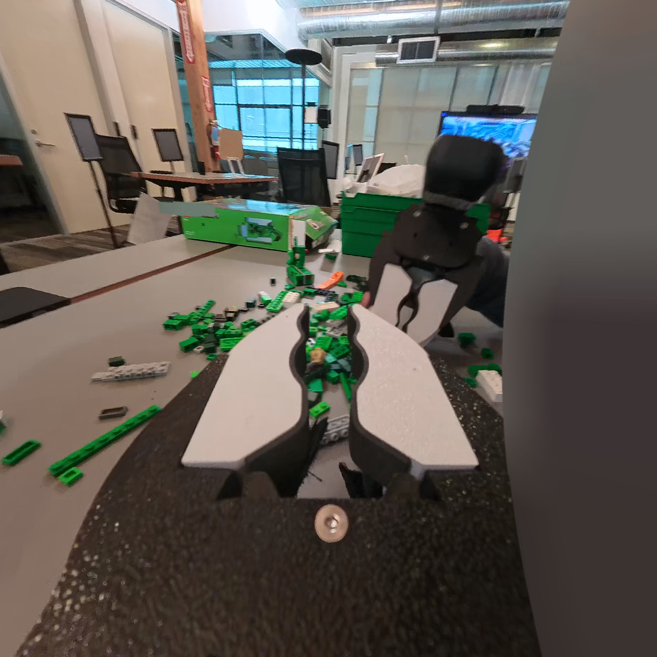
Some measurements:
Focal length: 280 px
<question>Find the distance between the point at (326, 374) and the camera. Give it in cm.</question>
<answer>around 25cm</answer>
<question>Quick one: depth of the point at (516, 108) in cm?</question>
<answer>around 453cm</answer>
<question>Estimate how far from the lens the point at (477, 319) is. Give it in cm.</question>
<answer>around 38cm</answer>
